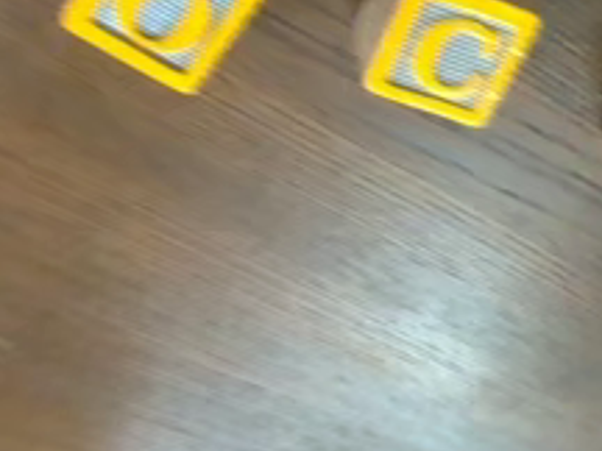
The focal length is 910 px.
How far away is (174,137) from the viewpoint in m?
0.242

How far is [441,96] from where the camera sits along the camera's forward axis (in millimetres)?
199

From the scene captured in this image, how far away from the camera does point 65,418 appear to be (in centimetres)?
31.1

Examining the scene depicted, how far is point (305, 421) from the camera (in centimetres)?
31.3

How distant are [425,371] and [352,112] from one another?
4.05 inches

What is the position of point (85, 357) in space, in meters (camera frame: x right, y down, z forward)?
(-0.067, 0.041, 0.293)

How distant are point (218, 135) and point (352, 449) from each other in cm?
13.7

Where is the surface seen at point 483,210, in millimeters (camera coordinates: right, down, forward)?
(53, -4, 257)

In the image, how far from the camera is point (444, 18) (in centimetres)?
18.7

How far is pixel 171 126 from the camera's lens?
0.240 m

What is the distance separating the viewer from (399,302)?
278 mm

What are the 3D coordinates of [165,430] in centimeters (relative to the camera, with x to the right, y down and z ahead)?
(-4.5, 6.9, 31.5)

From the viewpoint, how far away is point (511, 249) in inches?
10.46

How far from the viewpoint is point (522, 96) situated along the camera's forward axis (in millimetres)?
233

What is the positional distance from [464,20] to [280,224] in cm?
9.3

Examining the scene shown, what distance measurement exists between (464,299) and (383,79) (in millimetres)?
103
